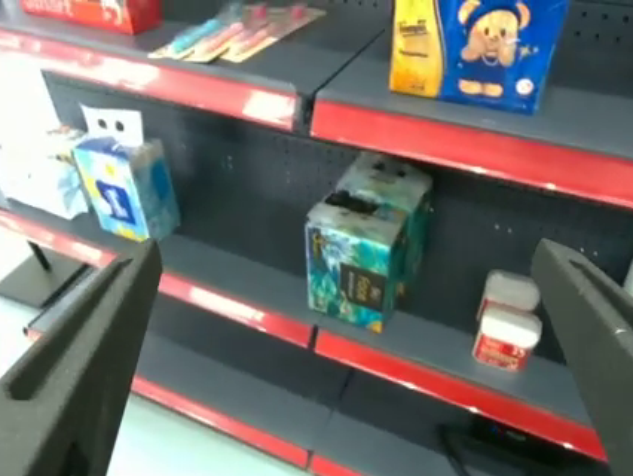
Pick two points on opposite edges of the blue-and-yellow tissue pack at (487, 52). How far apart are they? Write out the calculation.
Physical span ≈ 15.3 cm
Opposite edges: (393, 46), (551, 57)
Span in pixels = √((551 − 393)² + (57 − 46)²) = 158 px
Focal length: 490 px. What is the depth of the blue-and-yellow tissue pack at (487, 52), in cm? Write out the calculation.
Distance = focal length × physical span ÷ span in pixels = 490 × 15.3 ÷ 158 = 47.4 cm
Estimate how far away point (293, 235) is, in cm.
95.9
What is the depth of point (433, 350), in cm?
76.7
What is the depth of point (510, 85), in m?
0.49
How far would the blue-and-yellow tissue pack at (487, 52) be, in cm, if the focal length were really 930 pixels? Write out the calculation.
Distance = focal length × physical span ÷ span in pixels = 930 × 15.3 ÷ 158 = 90.1 cm
